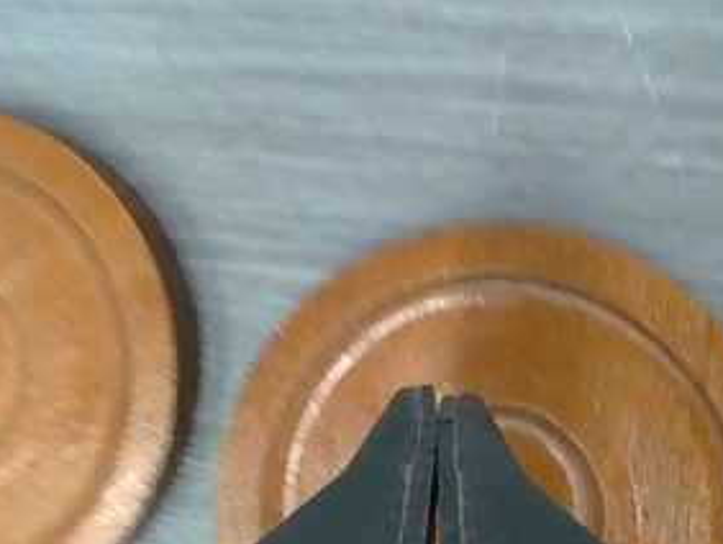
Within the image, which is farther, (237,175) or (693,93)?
(237,175)

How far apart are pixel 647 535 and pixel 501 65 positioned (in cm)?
9.4

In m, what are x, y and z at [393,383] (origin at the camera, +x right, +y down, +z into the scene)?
(0.006, 0.021, 0.192)

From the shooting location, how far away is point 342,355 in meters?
0.194

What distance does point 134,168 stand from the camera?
0.217 metres

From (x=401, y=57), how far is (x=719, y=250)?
73 millimetres

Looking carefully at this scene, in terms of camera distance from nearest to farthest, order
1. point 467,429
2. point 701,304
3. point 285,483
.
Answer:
point 467,429, point 701,304, point 285,483

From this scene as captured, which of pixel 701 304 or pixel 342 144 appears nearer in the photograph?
pixel 701 304

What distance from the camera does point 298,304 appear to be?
19.6cm

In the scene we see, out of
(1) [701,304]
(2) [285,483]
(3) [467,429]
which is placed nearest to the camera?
(3) [467,429]

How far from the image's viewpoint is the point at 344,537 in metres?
0.090

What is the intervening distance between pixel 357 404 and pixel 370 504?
0.310ft

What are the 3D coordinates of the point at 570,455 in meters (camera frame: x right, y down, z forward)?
(0.039, 0.034, 0.184)

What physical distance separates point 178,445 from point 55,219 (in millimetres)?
52

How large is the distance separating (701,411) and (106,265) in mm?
119

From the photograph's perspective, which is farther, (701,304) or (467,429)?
(701,304)

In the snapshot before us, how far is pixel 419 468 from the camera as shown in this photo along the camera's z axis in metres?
0.112

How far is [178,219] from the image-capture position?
0.703 feet

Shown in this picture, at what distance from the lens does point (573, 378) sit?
7.21 inches

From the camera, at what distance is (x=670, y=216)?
0.616ft

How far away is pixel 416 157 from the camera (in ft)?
0.660

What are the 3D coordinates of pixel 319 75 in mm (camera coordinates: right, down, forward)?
(-8, -40, 207)

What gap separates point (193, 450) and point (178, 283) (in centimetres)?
3.5
